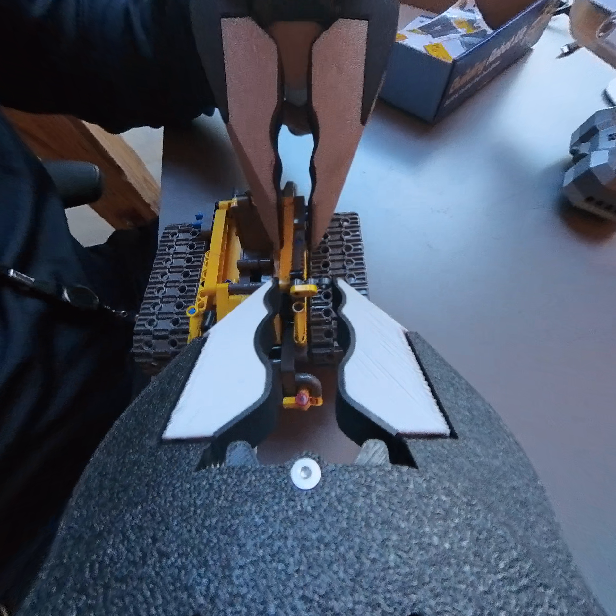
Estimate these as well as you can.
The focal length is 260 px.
Determine whether pixel <198, 295> is positioned at a distance of less than 0.08 metres from the camera.
[A] No
[B] Yes
Answer:
A
Is pixel <571, 269> more in the foreground than pixel <286, 461>?
[A] No
[B] Yes
Answer:
A
Checking: how far is pixel <223, 155> from my camera right now?
[A] 0.304 metres
[B] 0.432 metres
Answer:
A
